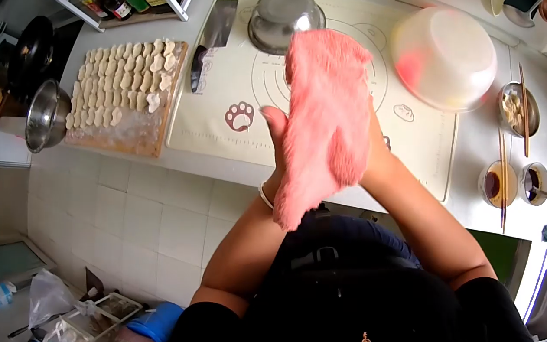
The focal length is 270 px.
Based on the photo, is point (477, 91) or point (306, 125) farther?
point (477, 91)

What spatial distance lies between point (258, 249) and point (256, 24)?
523 millimetres

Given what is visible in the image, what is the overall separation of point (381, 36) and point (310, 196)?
539 millimetres

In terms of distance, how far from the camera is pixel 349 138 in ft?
0.750

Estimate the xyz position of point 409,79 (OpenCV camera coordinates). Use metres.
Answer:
(0.310, -0.221, 0.540)

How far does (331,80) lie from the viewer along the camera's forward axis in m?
0.223

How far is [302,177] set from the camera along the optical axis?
8.95 inches

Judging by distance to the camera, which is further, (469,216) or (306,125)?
(469,216)

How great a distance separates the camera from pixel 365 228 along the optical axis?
16.76 inches

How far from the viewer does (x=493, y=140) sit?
0.509 meters

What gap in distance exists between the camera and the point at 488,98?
506mm

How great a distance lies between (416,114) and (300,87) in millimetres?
471

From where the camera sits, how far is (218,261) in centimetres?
32.8

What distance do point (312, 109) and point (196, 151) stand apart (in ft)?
1.541

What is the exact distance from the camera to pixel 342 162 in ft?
0.798

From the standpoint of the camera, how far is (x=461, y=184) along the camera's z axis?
1.719 ft

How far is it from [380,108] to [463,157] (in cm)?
24.2

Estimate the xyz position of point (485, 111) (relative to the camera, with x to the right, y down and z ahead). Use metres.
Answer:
(0.536, -0.168, 0.512)

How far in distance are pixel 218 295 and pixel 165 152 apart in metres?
0.449

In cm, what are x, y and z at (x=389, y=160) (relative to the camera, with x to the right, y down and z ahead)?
(12.5, -1.3, 26.8)
